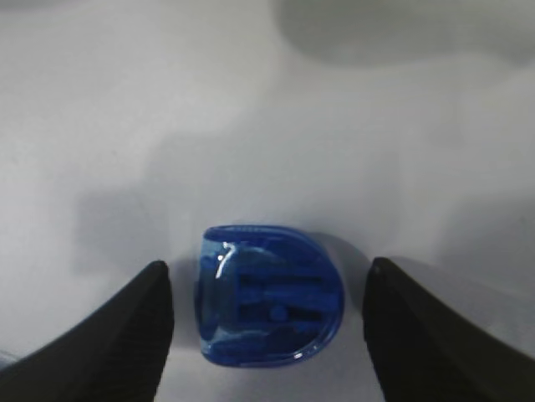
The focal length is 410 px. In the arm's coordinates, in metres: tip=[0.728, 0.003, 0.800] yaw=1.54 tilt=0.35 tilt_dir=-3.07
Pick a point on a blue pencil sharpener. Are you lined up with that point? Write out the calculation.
Blue pencil sharpener: pixel (270, 306)
Spot straight below the gripper: (265, 271)
Offset right in the picture ≈ 0.001 m
Offset up in the picture ≈ -0.006 m
Picture right, in the arm's axes = (cos(yaw), sin(yaw)) = (cos(1.54), sin(1.54)) = (0.031, 1.000)
Picture up, in the arm's axes = (-sin(yaw), cos(yaw)) = (-1.000, 0.031)
Move = offset right × picture right + offset up × picture up = 0.001 × (0.031, 1.000) + (-0.006) × (-1.000, 0.031) = (0.006, 0.001) m
Goal = tip + move = (0.728, 0.003) + (0.006, 0.001) = (0.734, 0.004) m
Length of the move = √(0.006² + 0.001²) = 0.006 m
Lined up (within 0.02 m)? 0.006 < 0.02, so yes
